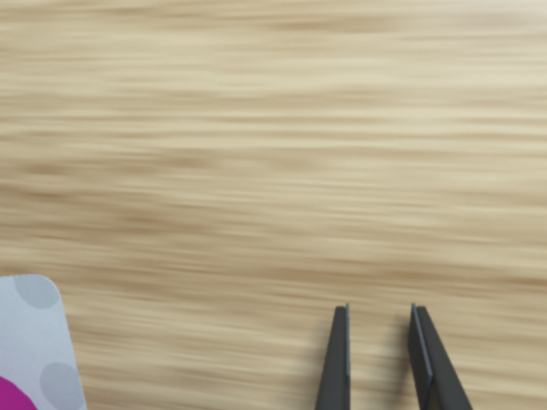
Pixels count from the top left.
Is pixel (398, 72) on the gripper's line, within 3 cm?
no
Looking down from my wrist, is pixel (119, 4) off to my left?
yes
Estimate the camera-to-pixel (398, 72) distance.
~10.7 cm
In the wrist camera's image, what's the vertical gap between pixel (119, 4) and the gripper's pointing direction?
up: 7.8 cm
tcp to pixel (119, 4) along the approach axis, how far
~4.9 cm
